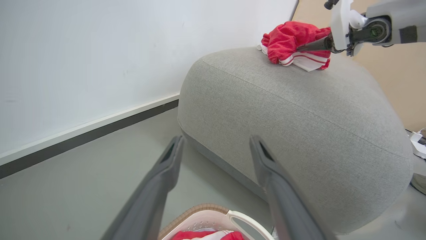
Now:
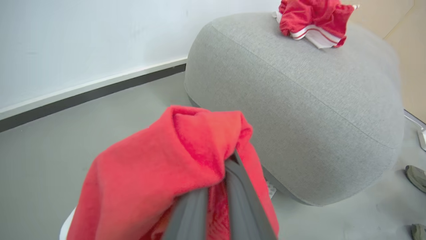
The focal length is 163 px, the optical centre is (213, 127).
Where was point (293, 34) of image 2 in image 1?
[281, 61]
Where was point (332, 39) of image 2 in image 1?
[319, 60]
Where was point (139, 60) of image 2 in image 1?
[129, 101]
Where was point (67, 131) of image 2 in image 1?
[47, 184]
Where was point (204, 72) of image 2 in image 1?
[200, 105]
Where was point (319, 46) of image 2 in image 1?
[308, 70]
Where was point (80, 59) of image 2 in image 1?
[66, 103]
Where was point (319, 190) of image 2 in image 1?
[343, 216]
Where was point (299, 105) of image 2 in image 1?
[305, 126]
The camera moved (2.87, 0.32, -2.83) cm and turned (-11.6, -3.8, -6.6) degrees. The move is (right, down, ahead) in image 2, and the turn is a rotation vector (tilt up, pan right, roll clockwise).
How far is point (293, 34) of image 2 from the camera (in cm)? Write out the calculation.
Same point in image 1: (281, 61)
Lens distortion: small
Corrected for the turn = (281, 61) rotated by (11.6, 3.8, 6.6) degrees = (313, 26)
Parallax in x = 313 - 293 = 20 px
Pixels from centre = 313 - 213 = 100 px
Depth = (focal length * move right - pixels from centre * move ahead) / parallax = (163 * 2.87 - 100 * (-2.83)) / 20 = (467.81 - (-283)) / 20 = 750.81 / 20 = 37.5 cm
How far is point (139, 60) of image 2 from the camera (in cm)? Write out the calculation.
Same point in image 1: (129, 101)
Lens distortion: small
Corrected for the turn = (129, 101) rotated by (11.6, 3.8, 6.6) degrees = (143, 58)
Parallax in x = 143 - 139 = 4 px, too small to triangulate
Depth by eye: about 60.0 cm
